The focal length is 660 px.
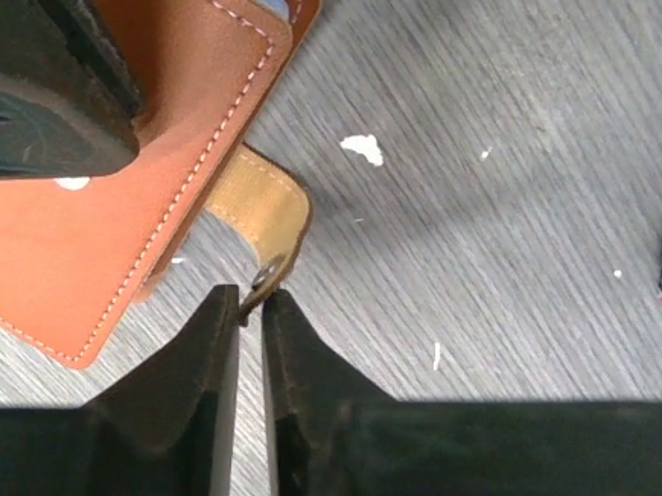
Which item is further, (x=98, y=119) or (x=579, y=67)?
(x=579, y=67)

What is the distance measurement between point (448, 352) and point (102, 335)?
0.09m

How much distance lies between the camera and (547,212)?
158 millimetres

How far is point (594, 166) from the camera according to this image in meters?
0.15

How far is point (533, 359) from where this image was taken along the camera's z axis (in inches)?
7.19

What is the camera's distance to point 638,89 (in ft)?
0.46

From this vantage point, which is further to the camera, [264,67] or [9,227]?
[9,227]

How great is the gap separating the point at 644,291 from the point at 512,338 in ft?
0.11

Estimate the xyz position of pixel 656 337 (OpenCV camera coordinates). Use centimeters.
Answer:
(8.0, 2.2, 17.3)

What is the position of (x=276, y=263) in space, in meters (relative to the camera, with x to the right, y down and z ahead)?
(-0.013, 0.004, 0.156)

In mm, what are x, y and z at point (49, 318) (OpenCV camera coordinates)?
(-67, 17, 152)

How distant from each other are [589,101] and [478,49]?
0.03m

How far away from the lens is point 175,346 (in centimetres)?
10.2

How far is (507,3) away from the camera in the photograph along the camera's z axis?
5.28 inches

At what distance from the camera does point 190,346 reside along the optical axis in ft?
0.34

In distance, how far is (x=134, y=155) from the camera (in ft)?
0.38

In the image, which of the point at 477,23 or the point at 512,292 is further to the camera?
the point at 512,292

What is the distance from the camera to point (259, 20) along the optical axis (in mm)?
114

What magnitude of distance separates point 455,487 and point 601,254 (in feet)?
0.47

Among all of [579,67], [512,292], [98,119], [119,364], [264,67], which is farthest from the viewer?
[119,364]

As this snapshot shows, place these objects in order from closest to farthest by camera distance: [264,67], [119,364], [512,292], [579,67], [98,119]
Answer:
[98,119]
[264,67]
[579,67]
[512,292]
[119,364]
